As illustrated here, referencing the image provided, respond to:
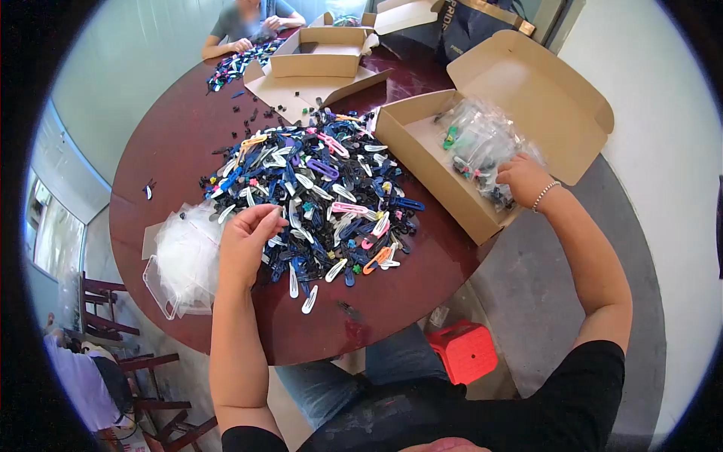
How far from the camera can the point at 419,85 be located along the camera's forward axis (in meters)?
0.92

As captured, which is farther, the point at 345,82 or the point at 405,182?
the point at 345,82

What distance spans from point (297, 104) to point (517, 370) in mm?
1600

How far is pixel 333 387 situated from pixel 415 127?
25.88 inches

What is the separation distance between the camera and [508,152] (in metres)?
0.42

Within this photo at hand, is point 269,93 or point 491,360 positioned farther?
point 491,360

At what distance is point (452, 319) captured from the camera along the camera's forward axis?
130.5 cm

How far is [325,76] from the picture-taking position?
57.3cm

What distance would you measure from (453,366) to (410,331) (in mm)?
475

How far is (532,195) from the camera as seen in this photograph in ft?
0.99

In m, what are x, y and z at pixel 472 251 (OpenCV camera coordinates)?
(0.173, 0.046, 0.414)

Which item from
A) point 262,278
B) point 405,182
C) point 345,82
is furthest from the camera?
point 345,82

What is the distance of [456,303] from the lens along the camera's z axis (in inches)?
51.47

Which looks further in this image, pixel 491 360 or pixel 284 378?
pixel 491 360

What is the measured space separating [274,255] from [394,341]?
39.0 centimetres

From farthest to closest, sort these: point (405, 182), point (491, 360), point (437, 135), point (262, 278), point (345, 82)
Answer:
point (491, 360) → point (345, 82) → point (437, 135) → point (405, 182) → point (262, 278)

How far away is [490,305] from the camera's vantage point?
1.11m

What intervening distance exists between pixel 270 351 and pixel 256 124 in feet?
1.67

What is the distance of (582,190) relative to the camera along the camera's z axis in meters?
0.40

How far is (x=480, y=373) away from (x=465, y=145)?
3.177ft

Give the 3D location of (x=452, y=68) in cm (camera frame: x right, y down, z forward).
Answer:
(18.8, -42.1, 49.4)

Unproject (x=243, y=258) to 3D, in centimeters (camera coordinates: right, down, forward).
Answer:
(-16.7, 3.9, 24.4)

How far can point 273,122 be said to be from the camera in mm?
484
